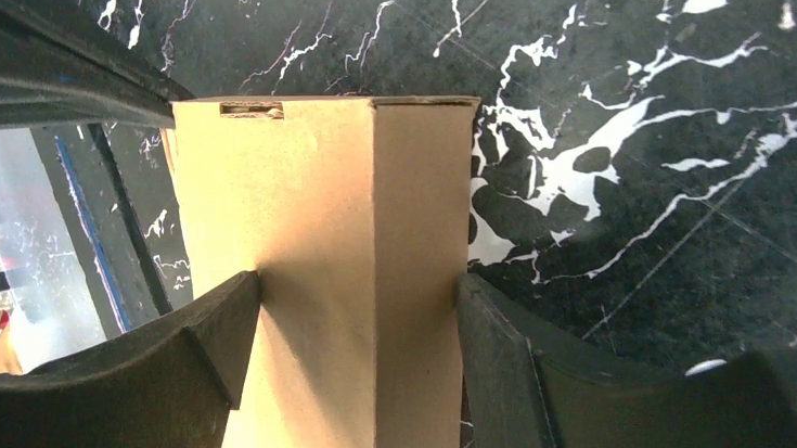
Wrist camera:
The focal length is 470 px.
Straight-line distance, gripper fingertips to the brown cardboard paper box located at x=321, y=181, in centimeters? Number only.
4.3
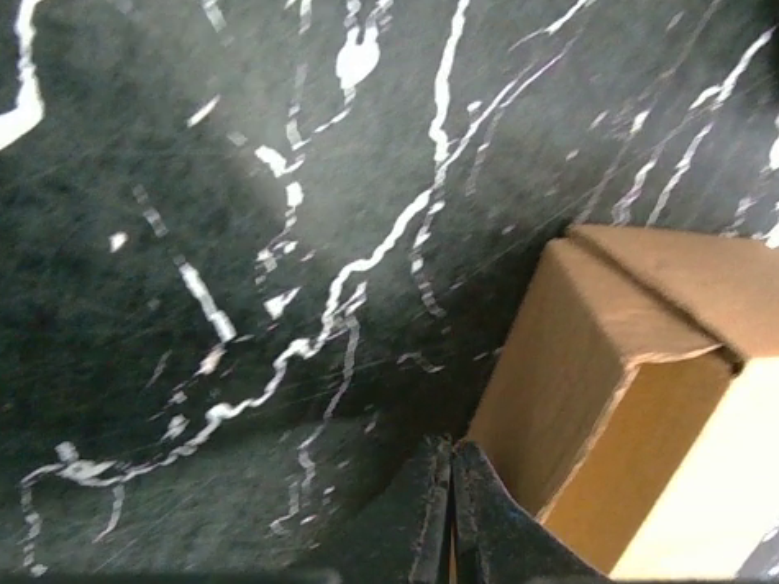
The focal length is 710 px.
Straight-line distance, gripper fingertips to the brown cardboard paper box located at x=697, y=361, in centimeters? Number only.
5.3
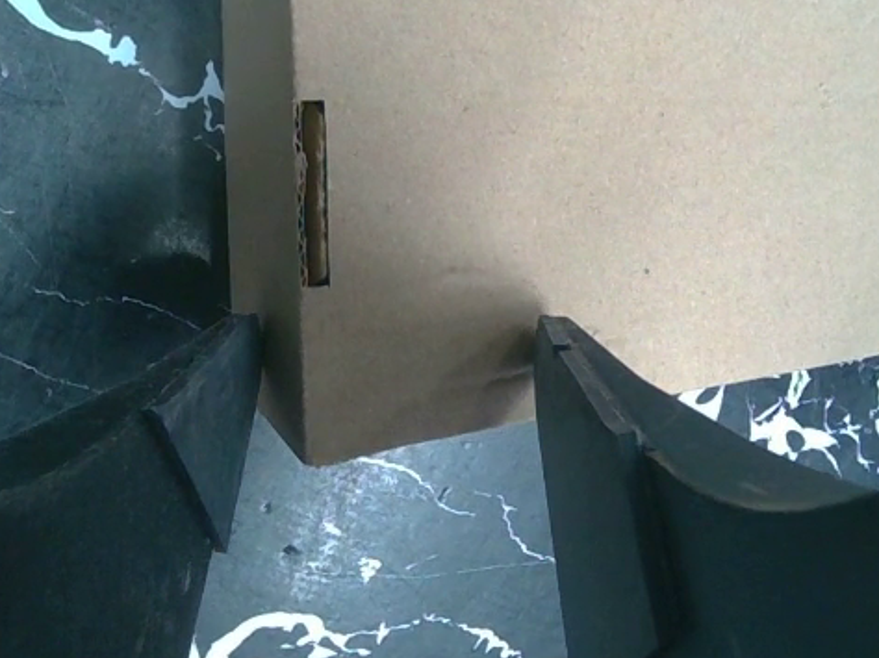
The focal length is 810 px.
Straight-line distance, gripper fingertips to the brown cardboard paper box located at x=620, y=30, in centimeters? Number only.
7.0
